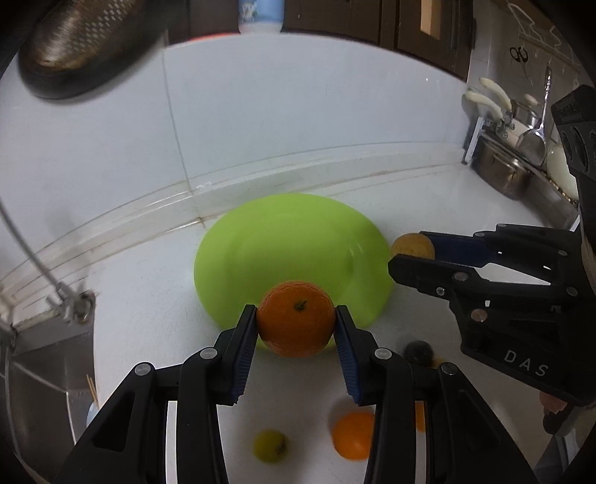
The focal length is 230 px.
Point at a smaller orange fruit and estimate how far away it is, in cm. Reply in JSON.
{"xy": [297, 313], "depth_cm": 9.4}
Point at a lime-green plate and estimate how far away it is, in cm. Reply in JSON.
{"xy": [276, 239], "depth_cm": 27.3}
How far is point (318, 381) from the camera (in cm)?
17.1
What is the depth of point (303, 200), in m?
0.306
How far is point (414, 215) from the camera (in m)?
0.324
